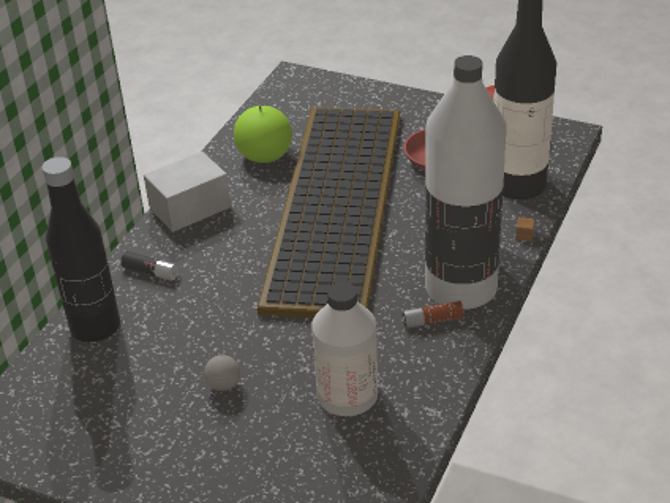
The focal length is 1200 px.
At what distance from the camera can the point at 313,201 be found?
5.170ft

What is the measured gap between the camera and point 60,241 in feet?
4.345

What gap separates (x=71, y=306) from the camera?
4.535ft

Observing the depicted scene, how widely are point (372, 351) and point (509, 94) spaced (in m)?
0.417

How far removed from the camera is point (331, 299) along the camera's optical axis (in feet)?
4.034

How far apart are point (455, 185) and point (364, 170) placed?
1.070ft

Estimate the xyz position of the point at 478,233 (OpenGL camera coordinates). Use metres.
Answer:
(0.162, 0.021, -1.357)

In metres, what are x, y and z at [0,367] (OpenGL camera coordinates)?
(-0.533, -0.186, -1.944)

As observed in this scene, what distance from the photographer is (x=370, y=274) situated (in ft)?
4.803

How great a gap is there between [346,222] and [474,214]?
0.246 meters

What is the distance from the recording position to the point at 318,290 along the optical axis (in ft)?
4.729

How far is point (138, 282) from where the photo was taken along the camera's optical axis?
4.900 feet

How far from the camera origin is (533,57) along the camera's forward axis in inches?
57.55

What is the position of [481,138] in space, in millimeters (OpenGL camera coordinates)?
(156, 120, -1280)

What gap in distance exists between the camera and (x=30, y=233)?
6.351 ft

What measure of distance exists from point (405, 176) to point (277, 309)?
318mm
